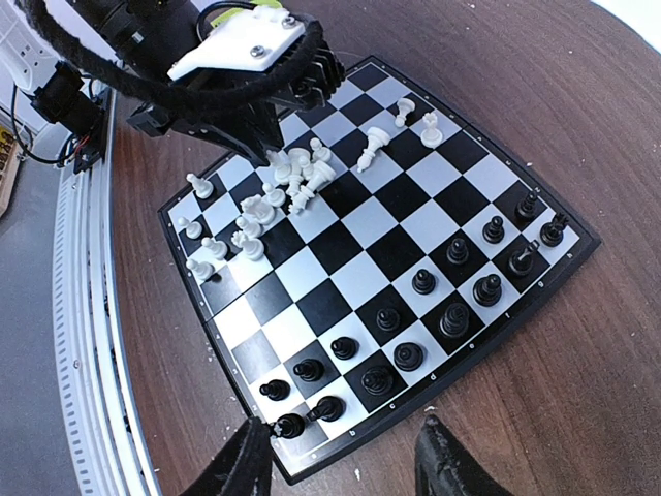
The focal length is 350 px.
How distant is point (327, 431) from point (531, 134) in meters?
0.288

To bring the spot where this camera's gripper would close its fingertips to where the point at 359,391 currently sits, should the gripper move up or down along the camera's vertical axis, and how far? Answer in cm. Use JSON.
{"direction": "down", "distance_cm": 4.0}

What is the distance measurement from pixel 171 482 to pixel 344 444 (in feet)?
0.560

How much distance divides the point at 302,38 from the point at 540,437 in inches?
10.93

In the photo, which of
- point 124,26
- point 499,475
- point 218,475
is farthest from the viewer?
point 499,475

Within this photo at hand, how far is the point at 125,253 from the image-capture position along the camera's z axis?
1.129 feet

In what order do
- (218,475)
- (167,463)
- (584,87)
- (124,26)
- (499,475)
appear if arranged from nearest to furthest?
1. (218,475)
2. (124,26)
3. (499,475)
4. (167,463)
5. (584,87)

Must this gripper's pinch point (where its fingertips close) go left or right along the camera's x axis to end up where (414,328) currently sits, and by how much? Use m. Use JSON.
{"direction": "right", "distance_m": 0.050}

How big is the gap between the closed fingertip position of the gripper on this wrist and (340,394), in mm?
133

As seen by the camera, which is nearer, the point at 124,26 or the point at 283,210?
the point at 124,26

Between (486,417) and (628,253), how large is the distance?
167mm

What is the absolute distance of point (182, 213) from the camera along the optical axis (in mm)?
315

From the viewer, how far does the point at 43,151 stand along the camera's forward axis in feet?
1.752

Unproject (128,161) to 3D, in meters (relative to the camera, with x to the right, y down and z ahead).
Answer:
(-0.278, -0.112, 0.407)

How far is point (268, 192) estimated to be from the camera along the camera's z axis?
0.943 ft

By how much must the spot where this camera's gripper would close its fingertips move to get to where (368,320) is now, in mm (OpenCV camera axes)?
(20, -4, 139)

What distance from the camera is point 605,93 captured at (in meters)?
0.259

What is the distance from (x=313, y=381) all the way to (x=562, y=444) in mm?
180

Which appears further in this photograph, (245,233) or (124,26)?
(245,233)

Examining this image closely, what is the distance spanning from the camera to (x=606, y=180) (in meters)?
0.231

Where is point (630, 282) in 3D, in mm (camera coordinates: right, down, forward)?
(223, 28, 199)

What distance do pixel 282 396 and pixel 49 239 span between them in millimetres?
451

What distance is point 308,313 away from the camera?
24.5 centimetres

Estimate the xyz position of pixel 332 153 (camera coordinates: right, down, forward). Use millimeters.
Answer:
(-3, -78, 291)

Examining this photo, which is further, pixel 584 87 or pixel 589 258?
pixel 584 87

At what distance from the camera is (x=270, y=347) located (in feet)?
0.797

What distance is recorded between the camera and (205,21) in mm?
176
